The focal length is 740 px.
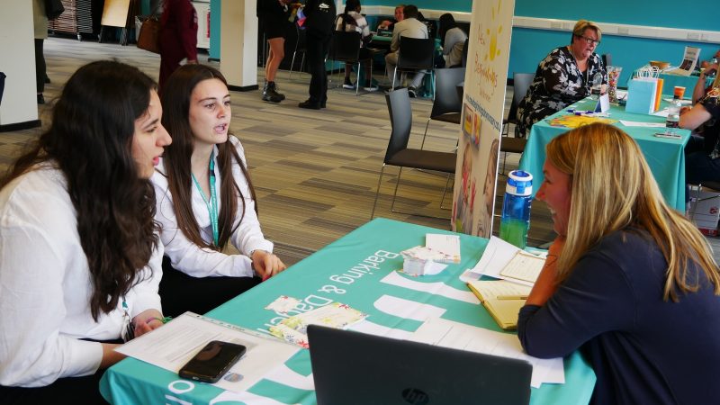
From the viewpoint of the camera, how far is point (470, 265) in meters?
2.09

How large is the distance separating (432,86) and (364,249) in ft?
27.5

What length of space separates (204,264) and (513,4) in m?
1.50

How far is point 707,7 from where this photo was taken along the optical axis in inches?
405

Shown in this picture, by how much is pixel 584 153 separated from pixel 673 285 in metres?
0.32

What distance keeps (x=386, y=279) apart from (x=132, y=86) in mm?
792

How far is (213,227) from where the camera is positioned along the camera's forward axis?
2.52 m

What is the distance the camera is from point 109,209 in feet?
5.34

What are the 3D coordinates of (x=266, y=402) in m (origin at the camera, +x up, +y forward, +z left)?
(-0.36, 1.33, 0.17)

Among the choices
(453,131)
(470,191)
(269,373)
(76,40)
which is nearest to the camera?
(269,373)

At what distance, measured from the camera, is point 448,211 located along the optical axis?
5031mm

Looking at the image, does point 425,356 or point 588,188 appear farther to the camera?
point 588,188

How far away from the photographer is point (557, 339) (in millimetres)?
1500

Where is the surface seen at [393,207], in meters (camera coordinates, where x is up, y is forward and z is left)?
(-0.03, 5.03, -0.23)

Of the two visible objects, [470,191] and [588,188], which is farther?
[470,191]

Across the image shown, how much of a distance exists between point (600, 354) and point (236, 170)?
145cm

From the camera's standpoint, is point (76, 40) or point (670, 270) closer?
point (670, 270)

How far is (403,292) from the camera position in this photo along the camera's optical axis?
187 cm

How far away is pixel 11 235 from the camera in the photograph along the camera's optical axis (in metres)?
1.49

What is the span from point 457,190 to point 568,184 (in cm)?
228

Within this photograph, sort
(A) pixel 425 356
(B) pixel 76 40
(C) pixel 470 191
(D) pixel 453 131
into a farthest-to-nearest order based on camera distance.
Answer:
(B) pixel 76 40 → (D) pixel 453 131 → (C) pixel 470 191 → (A) pixel 425 356

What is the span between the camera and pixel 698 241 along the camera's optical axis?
61.3 inches

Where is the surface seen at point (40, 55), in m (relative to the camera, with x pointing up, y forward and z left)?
(1.52, 7.68, 3.29)
